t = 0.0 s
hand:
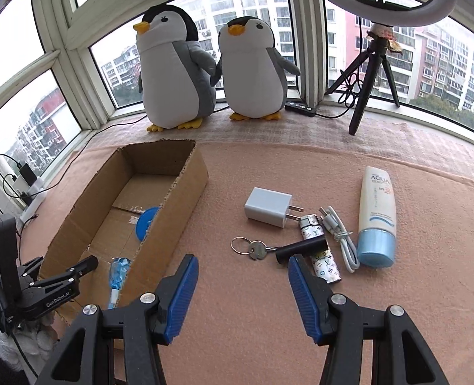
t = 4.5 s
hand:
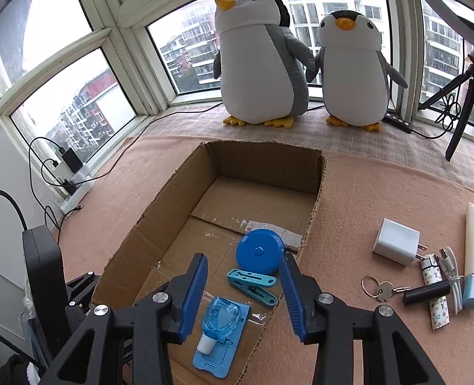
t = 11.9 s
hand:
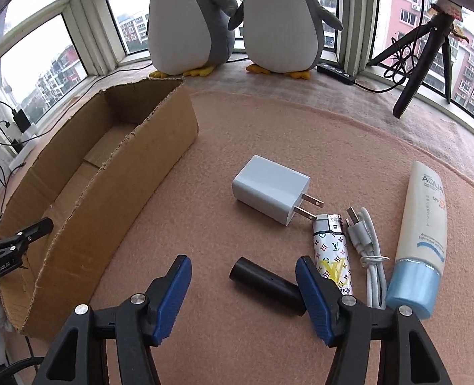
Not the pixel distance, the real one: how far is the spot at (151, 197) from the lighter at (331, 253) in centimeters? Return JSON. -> {"answer_cm": 15.4}
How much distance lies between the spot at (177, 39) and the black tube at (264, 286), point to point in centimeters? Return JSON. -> {"answer_cm": 37.8}
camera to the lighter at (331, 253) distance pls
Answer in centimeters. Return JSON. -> {"answer_cm": 11.8}
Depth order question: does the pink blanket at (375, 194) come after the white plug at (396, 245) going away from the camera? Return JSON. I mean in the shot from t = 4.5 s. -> {"answer": true}
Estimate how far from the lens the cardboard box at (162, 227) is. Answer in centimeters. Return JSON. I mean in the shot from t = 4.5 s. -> {"answer_cm": 23.9}
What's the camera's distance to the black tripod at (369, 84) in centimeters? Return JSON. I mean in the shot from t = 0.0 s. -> {"answer_cm": 26.5}
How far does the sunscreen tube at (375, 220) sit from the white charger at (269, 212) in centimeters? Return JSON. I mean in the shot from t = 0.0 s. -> {"answer_cm": 11.7}
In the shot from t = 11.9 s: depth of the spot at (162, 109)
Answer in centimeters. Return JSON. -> {"answer_cm": 14.5}
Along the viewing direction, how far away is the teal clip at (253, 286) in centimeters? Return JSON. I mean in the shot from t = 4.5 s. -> {"answer_cm": 18.0}
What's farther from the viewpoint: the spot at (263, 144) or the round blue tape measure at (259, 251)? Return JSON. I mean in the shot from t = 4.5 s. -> {"answer": "spot at (263, 144)"}
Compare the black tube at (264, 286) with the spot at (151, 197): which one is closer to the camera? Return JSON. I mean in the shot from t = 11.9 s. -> {"answer": "black tube at (264, 286)"}
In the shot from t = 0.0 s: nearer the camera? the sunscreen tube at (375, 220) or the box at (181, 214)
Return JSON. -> {"answer": "sunscreen tube"}
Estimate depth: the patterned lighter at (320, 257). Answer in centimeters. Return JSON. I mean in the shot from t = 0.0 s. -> {"answer_cm": 18.4}
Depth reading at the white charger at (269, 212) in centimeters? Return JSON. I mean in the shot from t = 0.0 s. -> {"answer_cm": 21.9}
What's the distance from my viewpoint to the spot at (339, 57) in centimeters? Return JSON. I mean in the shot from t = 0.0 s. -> {"answer_cm": 33.5}
